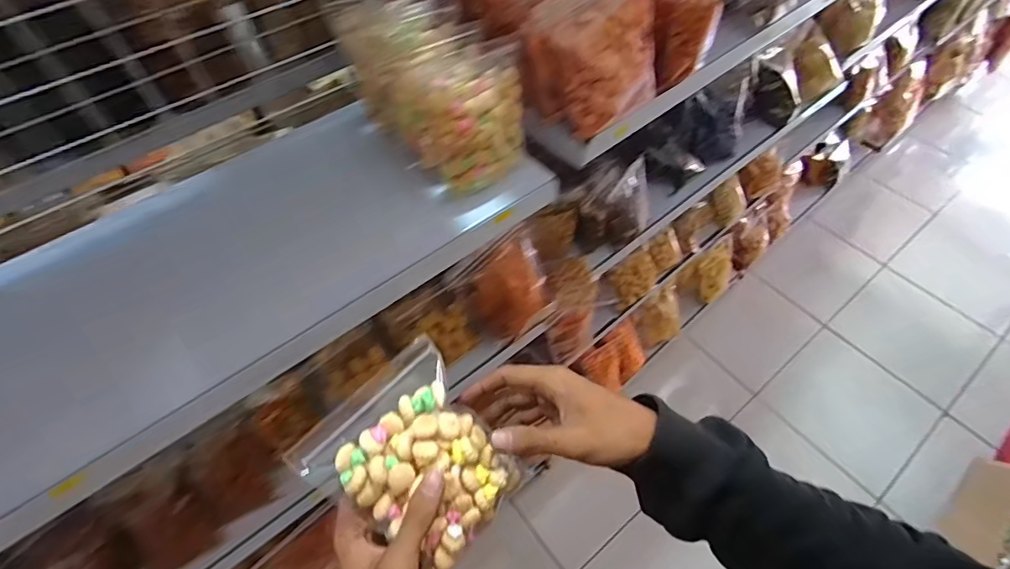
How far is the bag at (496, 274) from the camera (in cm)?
71.0
